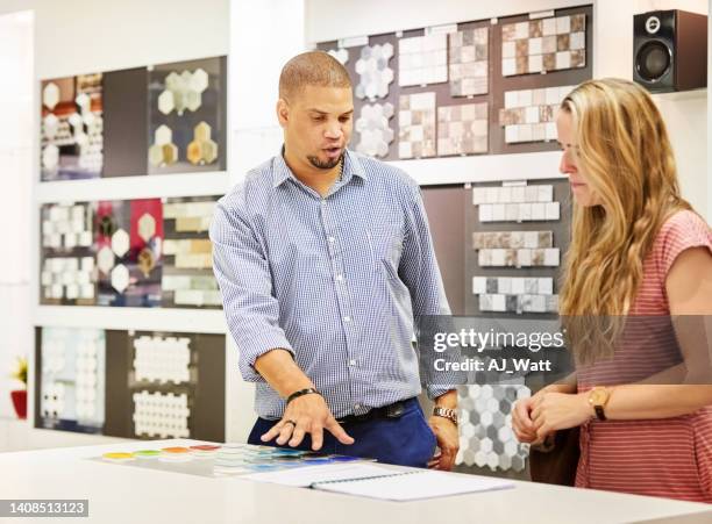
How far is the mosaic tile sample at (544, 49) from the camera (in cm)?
543.4
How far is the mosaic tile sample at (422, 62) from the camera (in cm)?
585.5
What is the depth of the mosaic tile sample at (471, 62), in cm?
568.8
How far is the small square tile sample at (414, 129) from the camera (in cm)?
585.2
